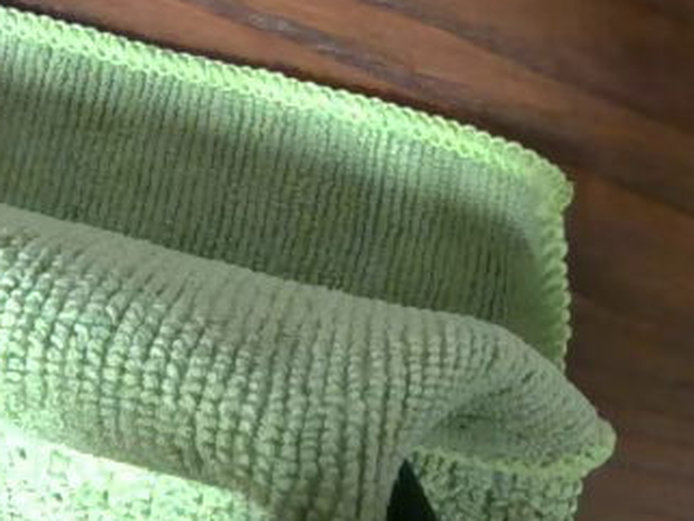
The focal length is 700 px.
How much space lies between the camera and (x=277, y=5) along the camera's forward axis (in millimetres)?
124

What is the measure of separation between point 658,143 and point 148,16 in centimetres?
9.4

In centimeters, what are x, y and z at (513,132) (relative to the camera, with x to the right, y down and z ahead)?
(3.0, -2.3, 12.4)

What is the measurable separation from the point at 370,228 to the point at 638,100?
5.4 cm

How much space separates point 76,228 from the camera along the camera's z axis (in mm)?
102

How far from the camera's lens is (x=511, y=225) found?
121 millimetres

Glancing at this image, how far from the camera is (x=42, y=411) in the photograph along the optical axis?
3.53 inches

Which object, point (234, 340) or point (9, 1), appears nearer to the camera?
point (234, 340)

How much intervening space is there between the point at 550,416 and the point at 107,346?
0.219 ft

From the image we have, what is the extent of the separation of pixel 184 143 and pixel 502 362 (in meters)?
0.065

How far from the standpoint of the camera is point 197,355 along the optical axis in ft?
0.272

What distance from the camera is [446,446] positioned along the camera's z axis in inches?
4.47

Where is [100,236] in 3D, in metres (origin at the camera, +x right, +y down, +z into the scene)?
(-0.035, -0.003, 0.100)

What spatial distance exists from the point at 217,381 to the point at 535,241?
6.4 centimetres

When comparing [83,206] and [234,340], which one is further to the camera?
[83,206]

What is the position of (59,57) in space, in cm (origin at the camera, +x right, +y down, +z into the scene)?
(-5.0, -3.6, 12.1)

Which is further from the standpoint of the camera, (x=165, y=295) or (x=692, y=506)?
(x=692, y=506)

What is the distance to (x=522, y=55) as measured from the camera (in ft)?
0.409

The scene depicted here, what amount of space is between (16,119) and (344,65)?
0.191 ft

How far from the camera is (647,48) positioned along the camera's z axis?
125 millimetres

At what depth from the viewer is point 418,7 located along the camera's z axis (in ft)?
0.409
